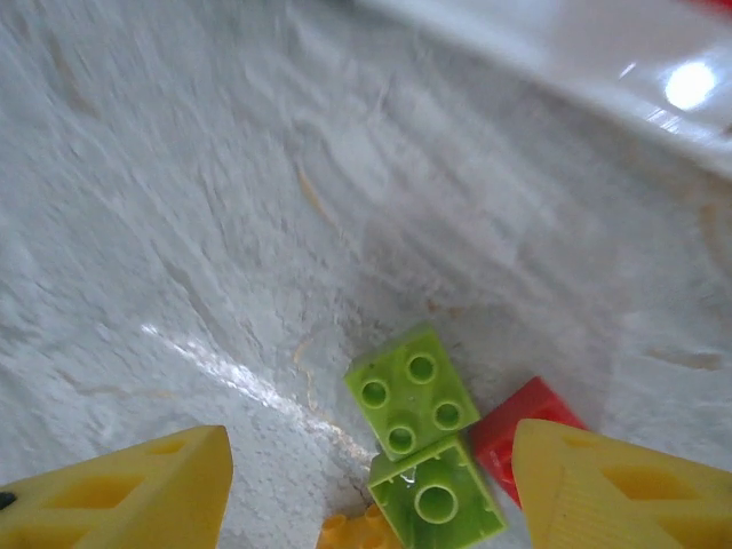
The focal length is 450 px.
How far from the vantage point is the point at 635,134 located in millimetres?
143

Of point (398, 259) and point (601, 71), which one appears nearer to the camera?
point (601, 71)

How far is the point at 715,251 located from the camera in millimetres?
143

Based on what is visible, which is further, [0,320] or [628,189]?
[0,320]

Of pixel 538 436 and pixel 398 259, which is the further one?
pixel 398 259

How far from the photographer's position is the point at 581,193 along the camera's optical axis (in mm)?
146

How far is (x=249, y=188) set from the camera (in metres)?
0.157

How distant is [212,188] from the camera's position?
158 millimetres

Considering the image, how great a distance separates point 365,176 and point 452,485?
0.338ft

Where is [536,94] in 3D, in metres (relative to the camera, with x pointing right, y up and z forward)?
(0.056, 0.059, 0.146)

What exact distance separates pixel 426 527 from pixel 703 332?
111mm

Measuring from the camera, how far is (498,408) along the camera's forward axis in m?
0.152

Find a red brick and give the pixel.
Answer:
[528, 414]

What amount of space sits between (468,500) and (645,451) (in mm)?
77

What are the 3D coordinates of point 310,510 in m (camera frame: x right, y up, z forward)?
(-0.021, -0.087, 0.163)

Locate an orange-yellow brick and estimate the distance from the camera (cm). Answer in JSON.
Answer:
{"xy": [357, 533], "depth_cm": 14.7}

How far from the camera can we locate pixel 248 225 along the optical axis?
0.158 meters

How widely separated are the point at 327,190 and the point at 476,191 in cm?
5.0

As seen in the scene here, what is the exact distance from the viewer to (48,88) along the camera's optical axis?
0.162m
